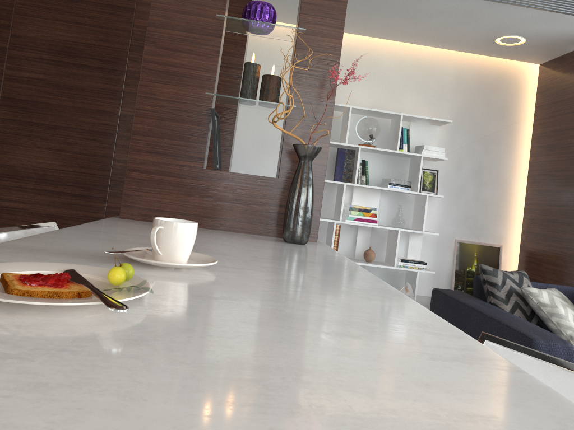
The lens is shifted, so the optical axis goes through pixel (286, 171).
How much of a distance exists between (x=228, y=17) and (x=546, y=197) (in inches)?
154

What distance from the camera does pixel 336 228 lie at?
4.61 metres

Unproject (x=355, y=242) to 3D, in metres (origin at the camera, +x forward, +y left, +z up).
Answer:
(4.87, -0.67, -0.71)

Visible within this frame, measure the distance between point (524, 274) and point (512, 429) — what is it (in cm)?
263

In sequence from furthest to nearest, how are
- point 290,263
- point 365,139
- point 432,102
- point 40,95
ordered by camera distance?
point 432,102
point 365,139
point 40,95
point 290,263

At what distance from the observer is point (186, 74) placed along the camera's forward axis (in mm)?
1824

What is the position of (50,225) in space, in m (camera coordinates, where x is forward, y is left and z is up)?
(1.55, 0.74, -0.17)

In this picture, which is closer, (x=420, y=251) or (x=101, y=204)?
(x=101, y=204)

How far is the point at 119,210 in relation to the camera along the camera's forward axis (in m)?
2.99

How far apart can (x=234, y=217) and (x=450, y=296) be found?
143 centimetres

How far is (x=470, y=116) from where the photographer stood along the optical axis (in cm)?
503

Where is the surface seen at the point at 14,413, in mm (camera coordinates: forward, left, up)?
(320, 176, -157)

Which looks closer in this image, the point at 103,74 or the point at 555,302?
the point at 555,302

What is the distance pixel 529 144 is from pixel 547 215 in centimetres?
88

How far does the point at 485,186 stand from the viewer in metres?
5.02

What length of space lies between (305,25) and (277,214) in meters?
0.72

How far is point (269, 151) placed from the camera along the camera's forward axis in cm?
482

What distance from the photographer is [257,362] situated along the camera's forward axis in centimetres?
47

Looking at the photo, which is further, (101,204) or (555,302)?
(101,204)

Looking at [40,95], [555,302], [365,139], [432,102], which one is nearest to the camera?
[555,302]

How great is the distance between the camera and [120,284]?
66 centimetres

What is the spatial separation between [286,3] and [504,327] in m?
3.16

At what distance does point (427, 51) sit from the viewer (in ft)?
16.4
